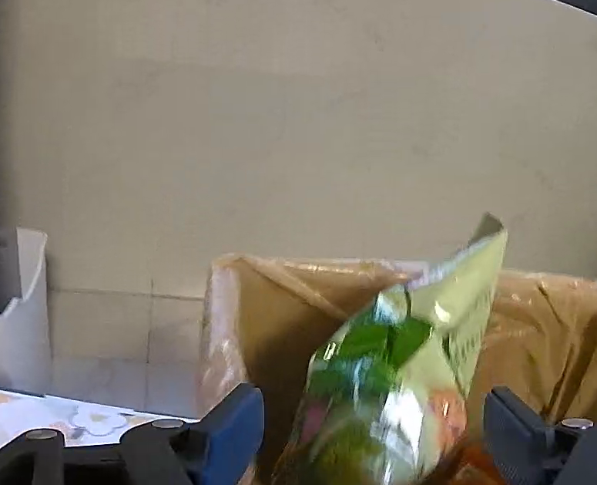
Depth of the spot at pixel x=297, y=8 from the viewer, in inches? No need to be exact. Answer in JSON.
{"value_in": 50}
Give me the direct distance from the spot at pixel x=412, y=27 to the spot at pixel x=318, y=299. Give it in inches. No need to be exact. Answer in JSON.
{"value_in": 45}
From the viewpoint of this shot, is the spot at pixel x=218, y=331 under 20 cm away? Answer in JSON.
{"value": false}
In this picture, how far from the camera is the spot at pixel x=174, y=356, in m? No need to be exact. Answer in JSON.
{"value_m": 1.47}
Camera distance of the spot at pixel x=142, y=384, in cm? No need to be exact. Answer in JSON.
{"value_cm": 138}
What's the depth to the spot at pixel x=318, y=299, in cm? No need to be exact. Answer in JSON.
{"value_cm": 36}
